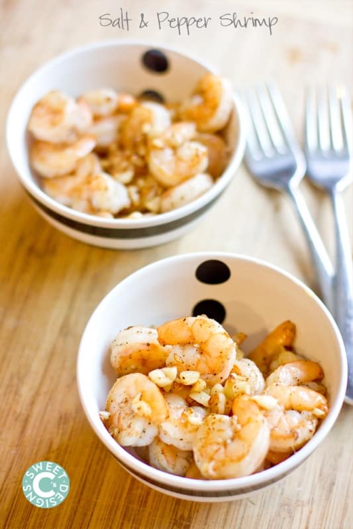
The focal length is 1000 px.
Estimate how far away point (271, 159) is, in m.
0.536
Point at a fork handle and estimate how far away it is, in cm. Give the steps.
Pixel: (314, 246)
Edge pixels: (295, 187), (330, 310)
Size in pixels = √((330 − 295)² + (310 − 187)²) = 128 px
Real size ≈ 6.4 cm
Distance from the camera = focal length × real size ÷ size in pixels = 1000 × 6.4 ÷ 128 = 50.0 cm
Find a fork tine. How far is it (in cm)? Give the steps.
Pixel: (250, 133)
Edge pixels: (243, 93), (255, 159)
Size in pixels = √((255 − 243)² + (159 − 93)²) = 67 px
Real size ≈ 3.6 cm
Distance from the camera = focal length × real size ÷ size in pixels = 1000 × 3.6 ÷ 67 = 53.7 cm
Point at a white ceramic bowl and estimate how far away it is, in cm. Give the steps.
Pixel: (244, 312)
Edge pixels: (77, 373), (333, 320)
Size in pixels = √((333 − 77)² + (373 − 320)²) = 261 px
Real size ≈ 11.7 cm
Distance from the camera = focal length × real size ÷ size in pixels = 1000 × 11.7 ÷ 261 = 44.8 cm
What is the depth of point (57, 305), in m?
0.492
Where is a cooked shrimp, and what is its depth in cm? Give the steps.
Pixel: (89, 193)
Edge pixels: (43, 186), (129, 199)
Size in pixels = √((129 − 43)² + (199 − 186)²) = 87 px
Real size ≈ 4.3 cm
Distance from the camera = focal length × real size ÷ size in pixels = 1000 × 4.3 ÷ 87 = 49.4 cm
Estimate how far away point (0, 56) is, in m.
0.588
